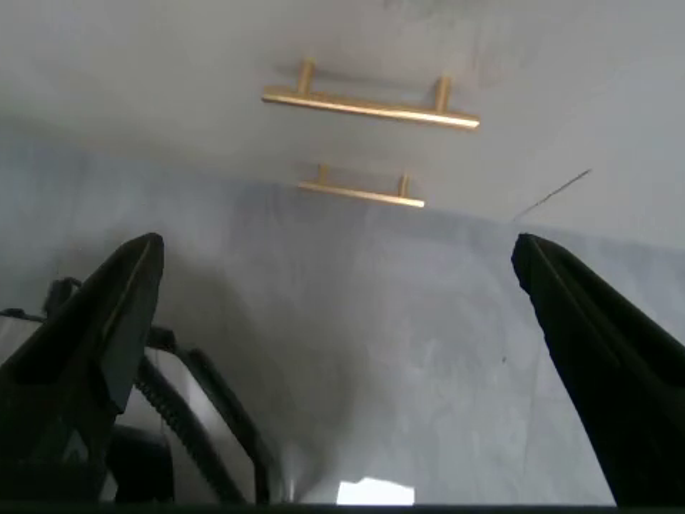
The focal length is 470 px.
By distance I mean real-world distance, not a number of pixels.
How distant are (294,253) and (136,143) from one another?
10.65 inches

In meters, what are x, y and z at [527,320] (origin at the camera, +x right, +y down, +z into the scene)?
(0.262, 0.090, 0.683)

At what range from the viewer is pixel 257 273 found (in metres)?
0.700

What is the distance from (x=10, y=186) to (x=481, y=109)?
2.478 feet

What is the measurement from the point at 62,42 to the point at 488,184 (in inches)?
16.29

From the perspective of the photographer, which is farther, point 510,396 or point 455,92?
point 510,396

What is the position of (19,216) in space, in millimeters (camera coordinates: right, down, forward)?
(-532, -67, 725)

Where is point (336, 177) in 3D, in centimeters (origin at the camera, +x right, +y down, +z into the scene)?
(-0.8, -9.4, 55.2)

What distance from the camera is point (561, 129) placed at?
1.191 feet

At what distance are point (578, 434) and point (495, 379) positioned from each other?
0.129 meters

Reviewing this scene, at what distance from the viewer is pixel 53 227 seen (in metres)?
0.720

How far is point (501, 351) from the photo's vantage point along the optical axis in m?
0.674

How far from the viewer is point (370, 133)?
1.362 ft

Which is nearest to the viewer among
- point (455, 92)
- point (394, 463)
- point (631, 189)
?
point (455, 92)

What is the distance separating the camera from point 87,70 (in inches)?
14.72

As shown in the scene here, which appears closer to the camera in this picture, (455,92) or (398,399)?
(455,92)

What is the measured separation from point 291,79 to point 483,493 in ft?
1.940

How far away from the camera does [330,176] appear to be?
55.0 centimetres

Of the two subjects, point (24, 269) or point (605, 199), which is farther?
point (24, 269)

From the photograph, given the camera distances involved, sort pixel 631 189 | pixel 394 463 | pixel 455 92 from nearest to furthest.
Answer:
1. pixel 455 92
2. pixel 631 189
3. pixel 394 463

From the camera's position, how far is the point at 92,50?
1.117 ft

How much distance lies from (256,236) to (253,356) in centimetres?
18.1

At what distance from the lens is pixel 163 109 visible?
1.412ft
